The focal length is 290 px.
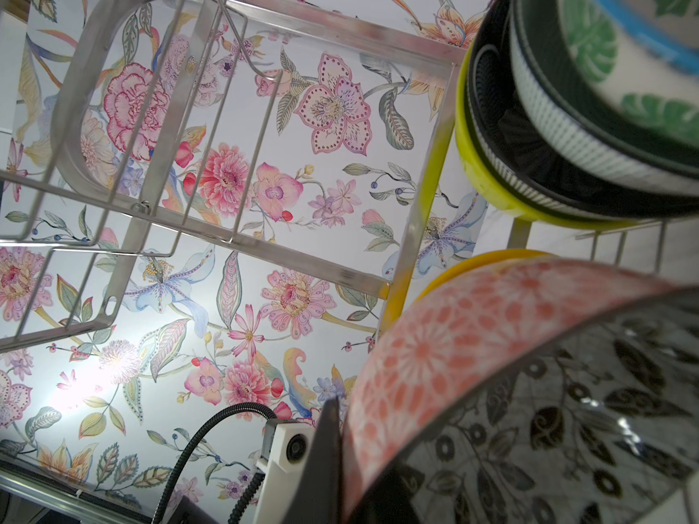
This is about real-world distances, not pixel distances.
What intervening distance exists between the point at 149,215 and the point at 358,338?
1.536ft

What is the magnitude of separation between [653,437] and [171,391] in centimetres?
76.1

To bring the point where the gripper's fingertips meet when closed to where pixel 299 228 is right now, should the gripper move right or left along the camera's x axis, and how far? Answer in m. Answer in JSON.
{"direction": "left", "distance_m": 0.098}

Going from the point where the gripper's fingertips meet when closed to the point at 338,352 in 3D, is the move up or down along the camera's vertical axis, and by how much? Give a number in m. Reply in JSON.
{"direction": "down", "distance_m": 0.126}

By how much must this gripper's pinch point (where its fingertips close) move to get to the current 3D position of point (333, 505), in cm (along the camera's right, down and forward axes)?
(-0.1, -0.1, -3.7)

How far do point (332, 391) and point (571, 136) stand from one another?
0.613m

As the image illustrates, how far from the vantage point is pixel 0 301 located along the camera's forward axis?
64.8cm

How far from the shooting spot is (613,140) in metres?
0.079

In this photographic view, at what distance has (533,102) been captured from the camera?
3.69 inches

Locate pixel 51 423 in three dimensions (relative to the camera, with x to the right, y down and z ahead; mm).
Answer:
(-687, 348, 681)

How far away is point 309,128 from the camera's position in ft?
1.791

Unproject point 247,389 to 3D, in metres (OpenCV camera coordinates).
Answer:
(-0.219, 0.253, 0.634)

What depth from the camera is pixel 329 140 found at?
0.547m

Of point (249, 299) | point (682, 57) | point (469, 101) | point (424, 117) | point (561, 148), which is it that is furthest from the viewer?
point (249, 299)

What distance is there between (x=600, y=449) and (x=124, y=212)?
0.272 metres

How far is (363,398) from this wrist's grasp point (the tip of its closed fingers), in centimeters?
2.7

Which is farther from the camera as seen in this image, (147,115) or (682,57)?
(147,115)

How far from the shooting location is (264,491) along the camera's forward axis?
254 millimetres

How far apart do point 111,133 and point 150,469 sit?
2.269 feet

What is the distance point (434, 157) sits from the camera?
0.198 meters

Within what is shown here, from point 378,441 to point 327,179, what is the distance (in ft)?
1.743

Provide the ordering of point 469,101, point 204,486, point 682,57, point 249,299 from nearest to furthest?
1. point 682,57
2. point 469,101
3. point 249,299
4. point 204,486

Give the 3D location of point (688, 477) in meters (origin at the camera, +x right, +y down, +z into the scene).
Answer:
(0.108, 0.064, 0.098)

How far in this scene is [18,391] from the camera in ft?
2.218

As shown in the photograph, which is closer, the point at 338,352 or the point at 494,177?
the point at 494,177

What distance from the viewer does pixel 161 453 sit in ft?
2.198

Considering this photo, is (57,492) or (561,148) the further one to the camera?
(57,492)
